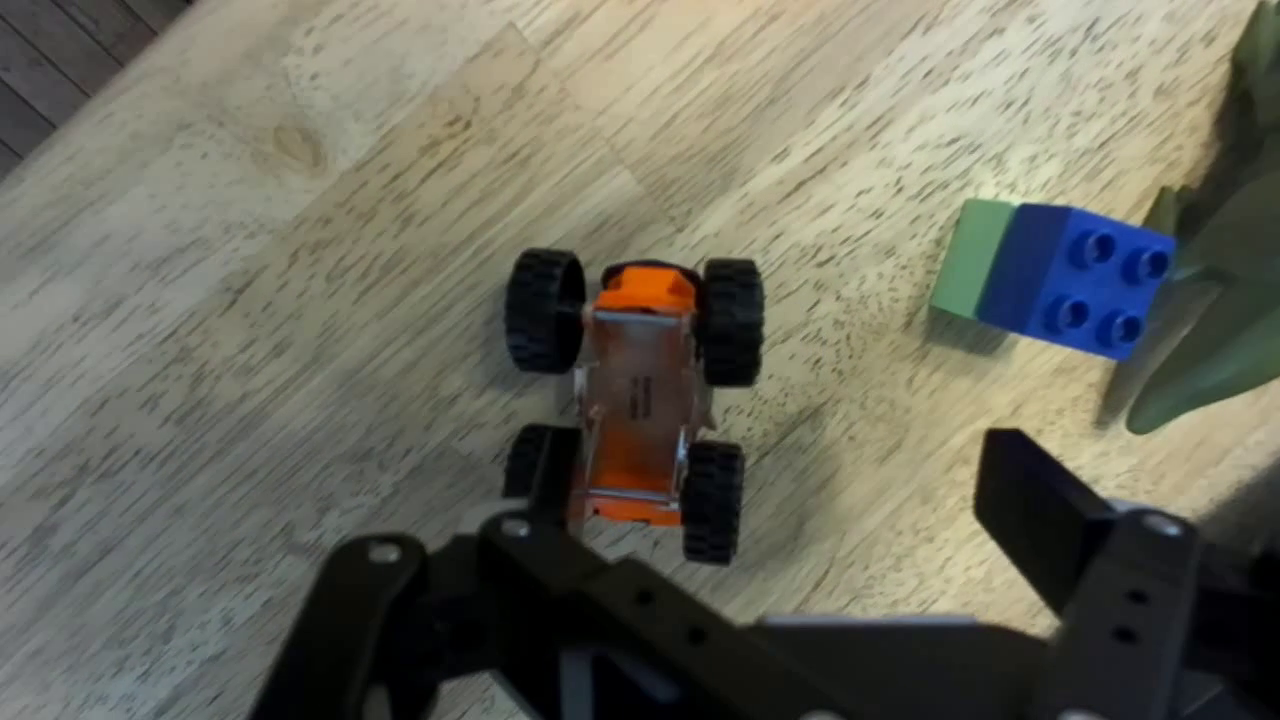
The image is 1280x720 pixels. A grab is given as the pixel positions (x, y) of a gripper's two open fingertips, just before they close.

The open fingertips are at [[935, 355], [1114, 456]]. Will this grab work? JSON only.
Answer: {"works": false, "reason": "slips"}

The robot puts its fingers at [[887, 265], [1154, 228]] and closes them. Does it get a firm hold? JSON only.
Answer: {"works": true}

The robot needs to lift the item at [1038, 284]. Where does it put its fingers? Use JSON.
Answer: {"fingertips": [[965, 390], [1081, 139]]}

